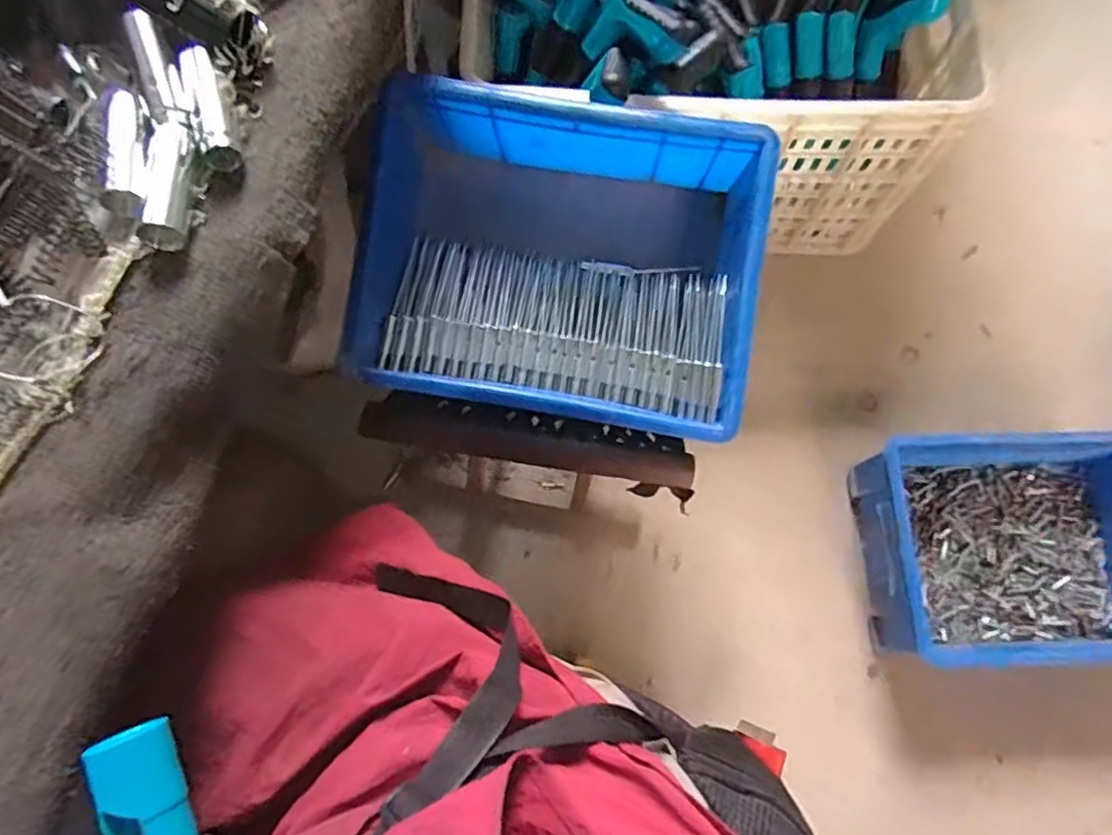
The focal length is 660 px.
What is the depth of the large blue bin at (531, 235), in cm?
59.8
